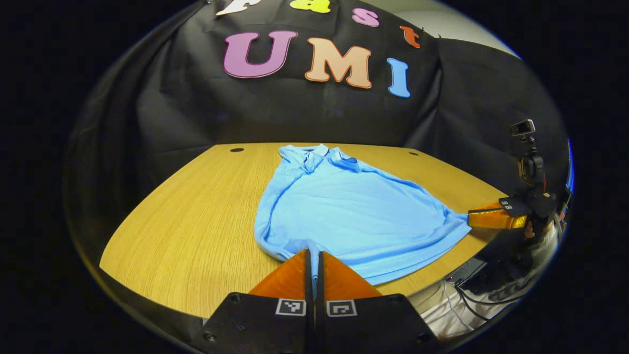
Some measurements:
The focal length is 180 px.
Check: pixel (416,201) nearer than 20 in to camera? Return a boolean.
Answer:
True
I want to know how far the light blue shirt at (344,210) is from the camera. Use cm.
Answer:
Maybe 28.0 cm.
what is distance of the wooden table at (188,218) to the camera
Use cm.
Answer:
I'd say 21.5 cm.
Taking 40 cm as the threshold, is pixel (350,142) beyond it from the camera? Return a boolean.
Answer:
True
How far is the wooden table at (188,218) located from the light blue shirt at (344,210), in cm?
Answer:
Close to 26.3 cm.
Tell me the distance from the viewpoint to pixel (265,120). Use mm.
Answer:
It's about 675 mm away.
